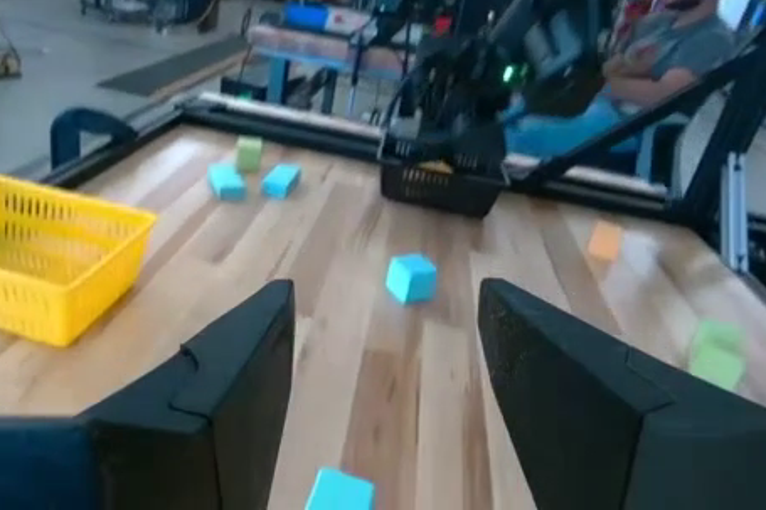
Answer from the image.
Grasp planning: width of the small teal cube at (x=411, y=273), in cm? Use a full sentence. From the image, the width of the small teal cube at (x=411, y=273) is estimated at 4.1 centimeters.
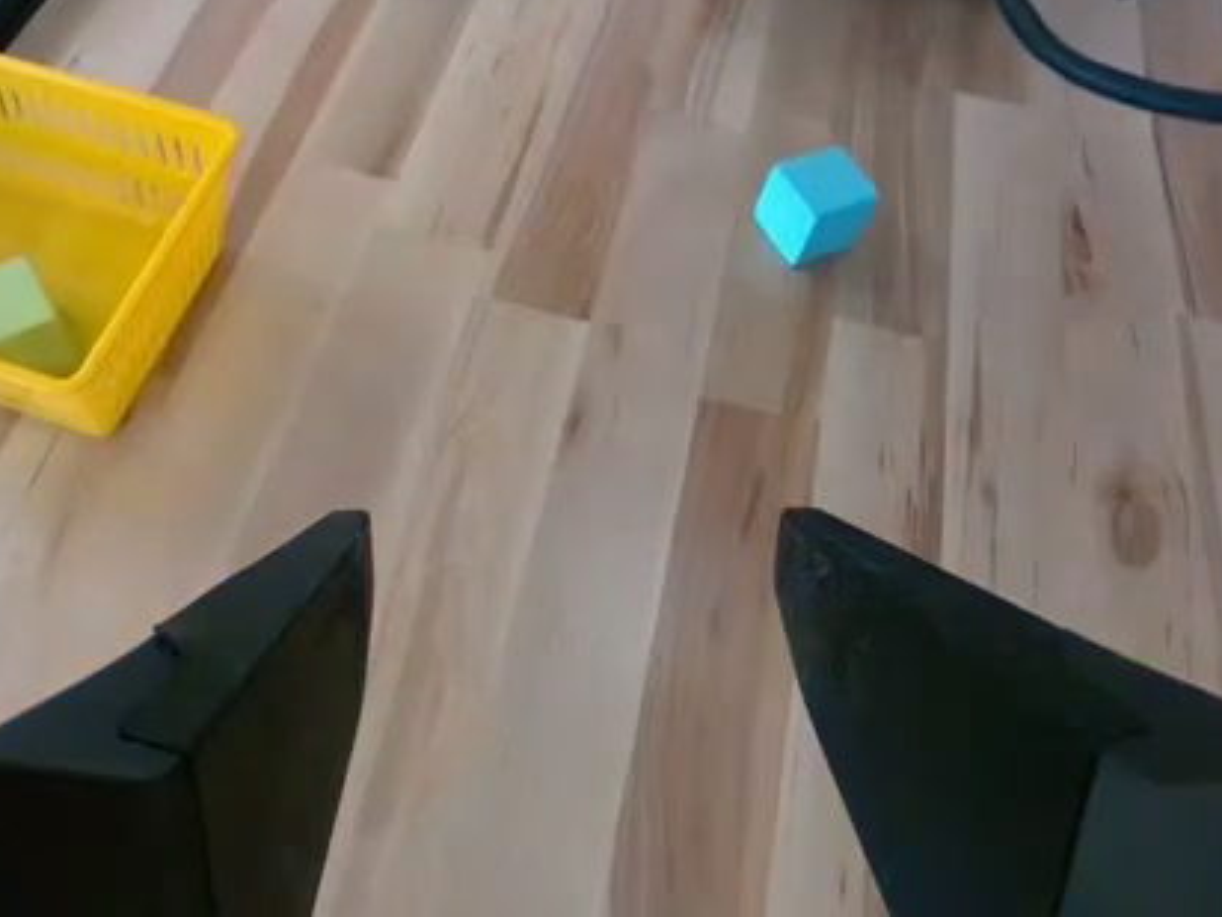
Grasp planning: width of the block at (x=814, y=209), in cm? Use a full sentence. From the image, the width of the block at (x=814, y=209) is estimated at 4.3 centimeters.
